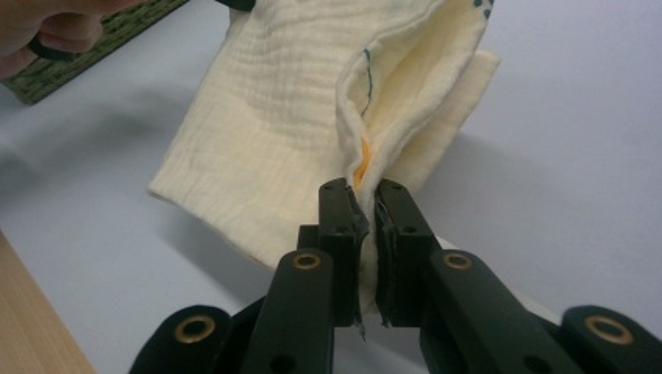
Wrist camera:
What distance separates pixel (72,328) from the camera? I need it in centimeters. Answer: 18.0 cm.
How far away does pixel (522,181) sit from the point where this was shot? I need it in centimeters. Answer: 17.0 cm.
At what distance from the camera does pixel (85,262) appear? I need it in centimeters. Answer: 20.3 cm.
How far does the camera sit from pixel (661,109)? I need it in centimeters. Answer: 17.8 cm.
